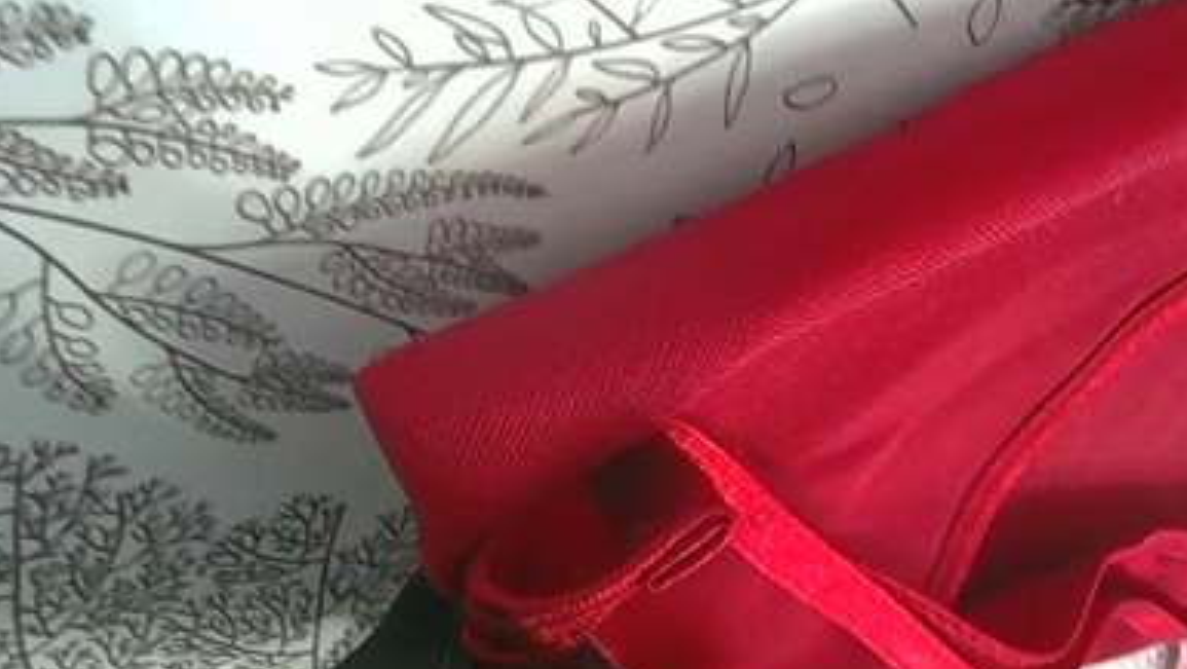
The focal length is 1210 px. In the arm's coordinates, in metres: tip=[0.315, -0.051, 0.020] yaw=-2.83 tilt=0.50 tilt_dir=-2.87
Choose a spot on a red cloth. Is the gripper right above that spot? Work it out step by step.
Red cloth: pixel (948, 423)
Going straight down, the gripper lands at: (480, 554)
Error right in the picture ≈ 0.075 m
Error up in the picture ≈ -0.013 m (measured in the arm's xy plane; from this camera angle, the point appears above the landing spot)
Picture right, in the arm's axes = (cos(yaw), sin(yaw)) = (cos(-2.83), sin(-2.83)) = (-0.952, -0.307)
Picture up, in the arm's axes = (-sin(yaw), cos(yaw)) = (0.307, -0.952)
Move = error right × picture right + error up × picture up = 0.075 × (-0.952, -0.307) + (-0.013) × (0.307, -0.952) = (-0.075, -0.011) m
Goal = tip + move = (0.315, -0.051) + (-0.075, -0.011) = (0.240, -0.062) m
Distance to move = √((-0.075)² + (-0.011)²) = 0.076 m
Lined up (within 0.02 m)? 0.076 ≥ 0.02, so no
